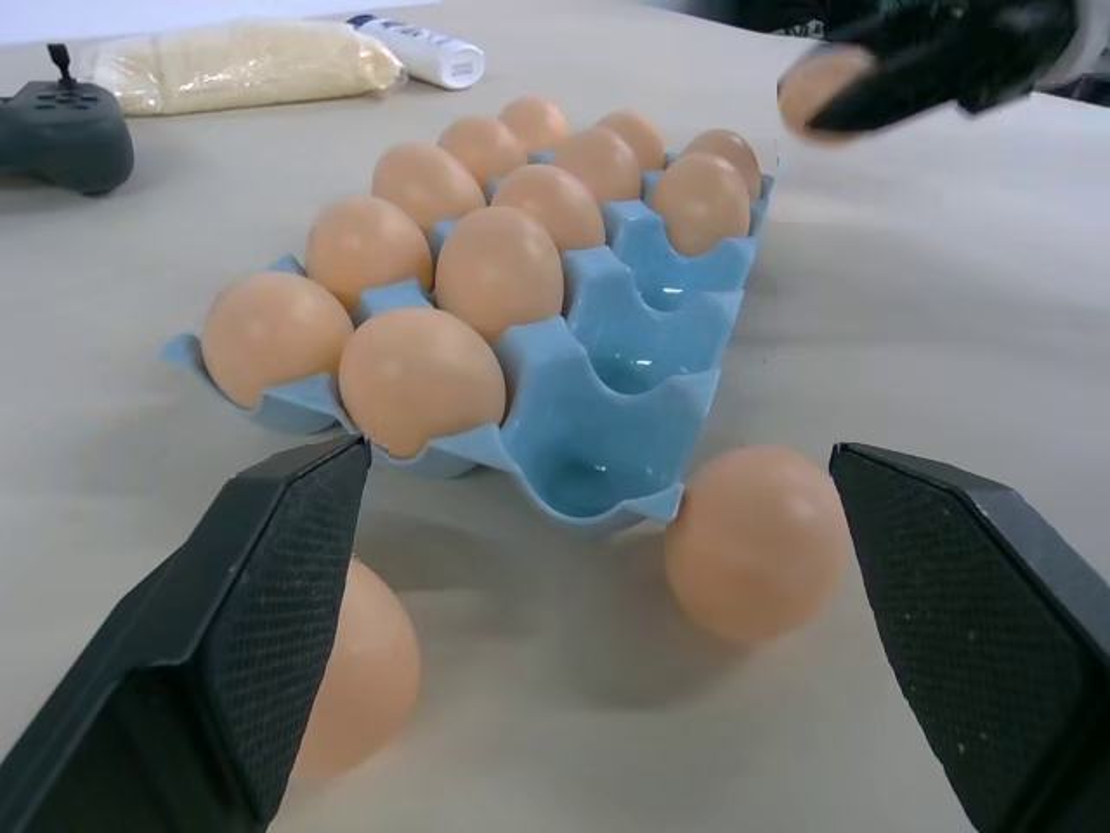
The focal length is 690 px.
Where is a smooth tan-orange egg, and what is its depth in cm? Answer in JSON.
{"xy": [422, 380], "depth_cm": 16.7}
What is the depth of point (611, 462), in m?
0.188
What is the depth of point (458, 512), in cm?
18.4
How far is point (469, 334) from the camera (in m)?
0.176
